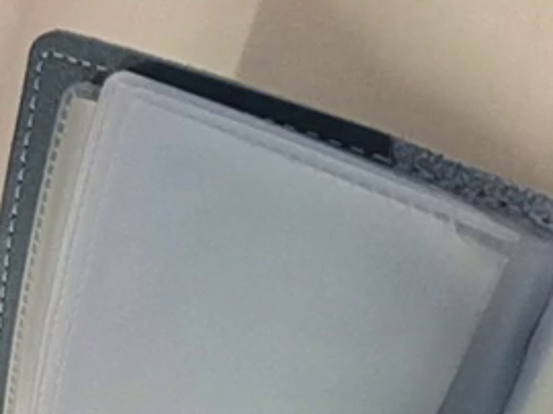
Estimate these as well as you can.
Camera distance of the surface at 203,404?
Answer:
Maybe 0.093 m.
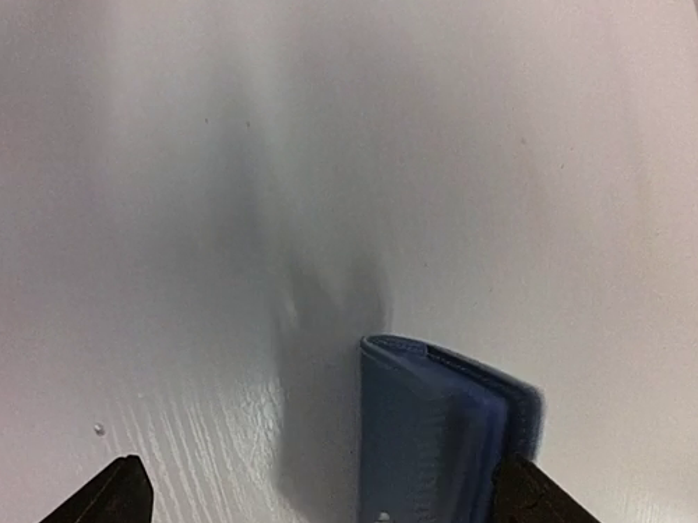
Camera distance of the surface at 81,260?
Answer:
Maybe 0.140 m.
